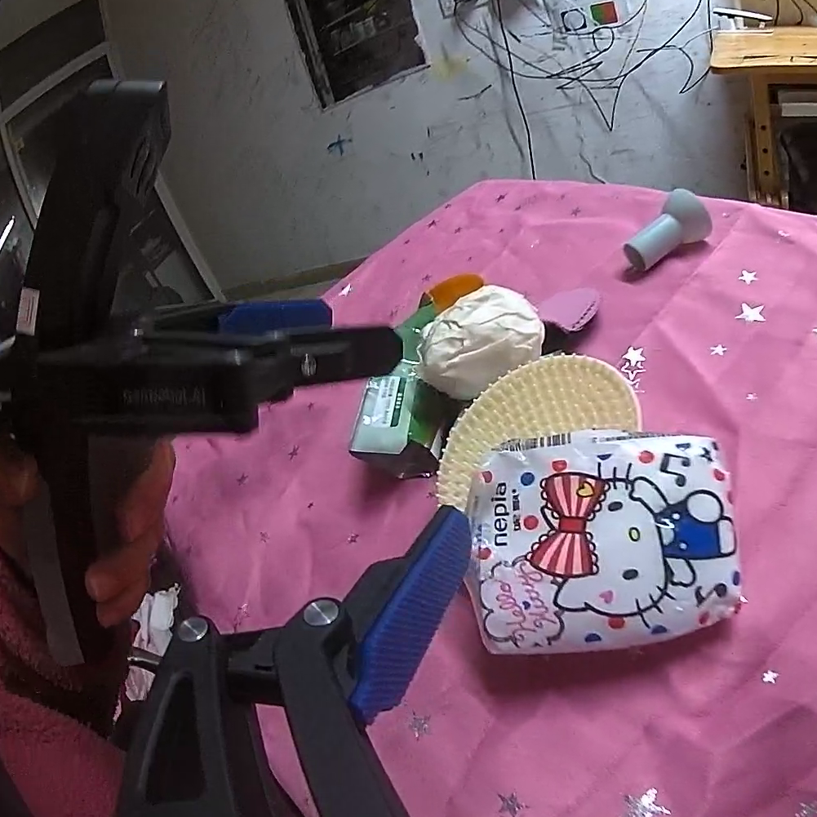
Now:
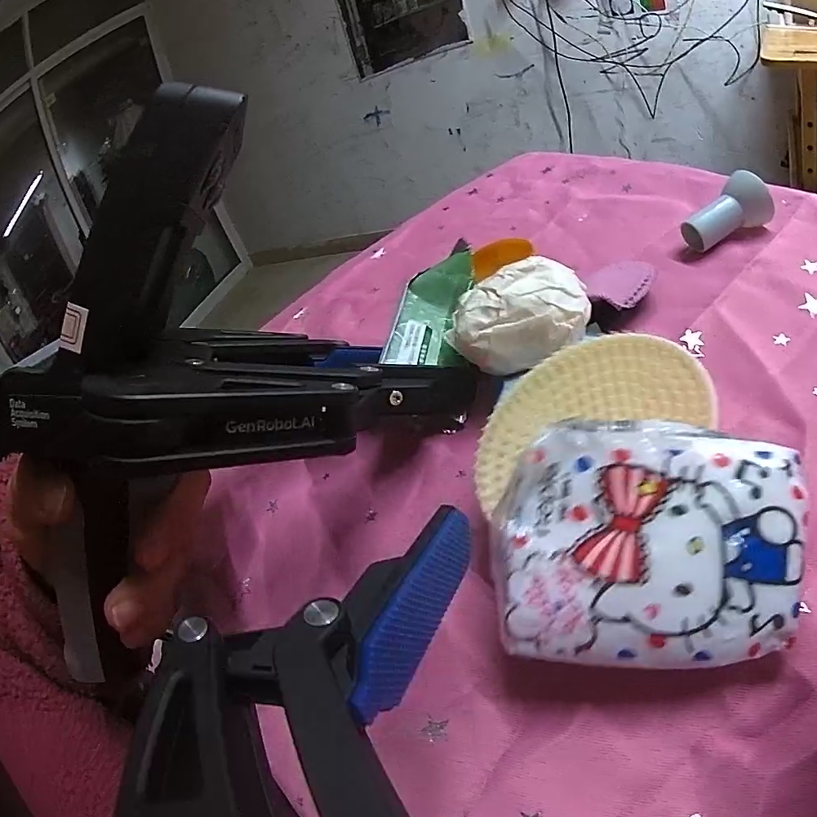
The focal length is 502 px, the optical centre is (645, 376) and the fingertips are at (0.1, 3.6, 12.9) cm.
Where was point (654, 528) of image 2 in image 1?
[597, 525]
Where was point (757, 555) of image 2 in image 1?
[690, 535]
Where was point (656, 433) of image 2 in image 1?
[586, 442]
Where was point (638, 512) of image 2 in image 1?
[581, 513]
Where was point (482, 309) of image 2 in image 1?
[447, 341]
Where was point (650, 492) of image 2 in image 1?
[588, 494]
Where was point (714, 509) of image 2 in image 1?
[646, 501]
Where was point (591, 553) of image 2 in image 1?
[546, 556]
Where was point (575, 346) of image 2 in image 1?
[517, 371]
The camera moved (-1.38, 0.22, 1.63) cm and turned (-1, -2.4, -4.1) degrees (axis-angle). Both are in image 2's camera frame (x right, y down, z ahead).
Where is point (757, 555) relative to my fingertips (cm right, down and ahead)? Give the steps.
In image 1: (690, 535)
Lens distortion: too large to triangulate
Depth by eye ≈ 11.1 cm
Right of the camera ≈ 2.6 cm
Down from the camera ≈ 4.2 cm
Offset = (right, down, depth) − fingertips = (2.6, 4.2, 11.1) − (0.1, 3.6, 12.9) = (2.5, 0.6, -1.8) cm
Between the fingers? maybe
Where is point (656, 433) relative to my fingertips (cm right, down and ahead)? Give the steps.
In image 1: (586, 442)
Lens distortion: small
Corrected for the turn = (586, 442) rotated by (1, 2.4, 4.1) degrees = (603, 429)
Disparity in x = 603 − 656 = -53 px
Pixels from centre = 603 − 645 = -42 px
Depth = (focal length × move right − pixels from centre × move ahead) ÷ disparity = (502 × (-1.38) − (-42) × 1.63) ÷ (-53) = (-692.76 − (-68.46)) ÷ (-53) = -624.3 ÷ (-53) = 11.8 cm
Right of the camera = (x − centre x) × depth ÷ focal length = (656 − 645) × 11.8 ÷ 502 = 0.3 cm
Down from the camera = (y − centre y) × depth ÷ focal length = (433 − 376) × 11.8 ÷ 502 = 1.3 cm
Offset = (right, down, depth) − fingertips = (0.3, 1.3, 11.8) − (0.1, 3.6, 12.9) = (0.2, -2.3, -1.1) cm
Between the fingers? no
